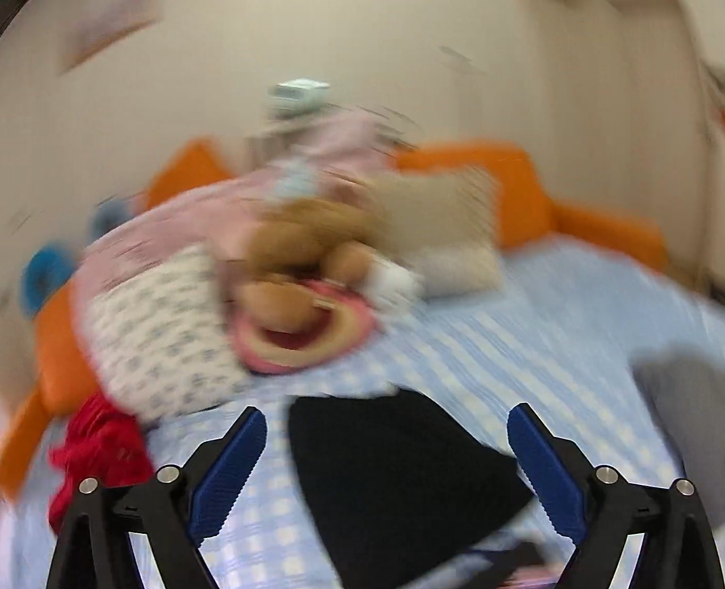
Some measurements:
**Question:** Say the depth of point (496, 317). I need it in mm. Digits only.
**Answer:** 733

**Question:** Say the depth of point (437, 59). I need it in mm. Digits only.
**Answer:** 1039

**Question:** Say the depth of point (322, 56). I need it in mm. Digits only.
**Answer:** 944

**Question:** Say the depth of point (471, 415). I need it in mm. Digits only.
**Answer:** 466

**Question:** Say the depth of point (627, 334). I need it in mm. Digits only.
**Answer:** 505

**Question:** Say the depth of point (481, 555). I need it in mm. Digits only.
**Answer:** 253

